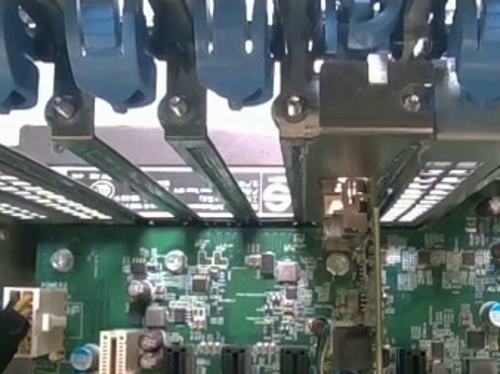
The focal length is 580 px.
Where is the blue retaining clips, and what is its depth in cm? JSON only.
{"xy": [231, 43], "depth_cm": 9.0}
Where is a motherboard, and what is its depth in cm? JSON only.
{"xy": [237, 278], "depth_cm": 21.2}
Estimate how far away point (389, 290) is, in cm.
21.1
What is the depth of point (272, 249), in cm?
21.2
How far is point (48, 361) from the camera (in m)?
0.211
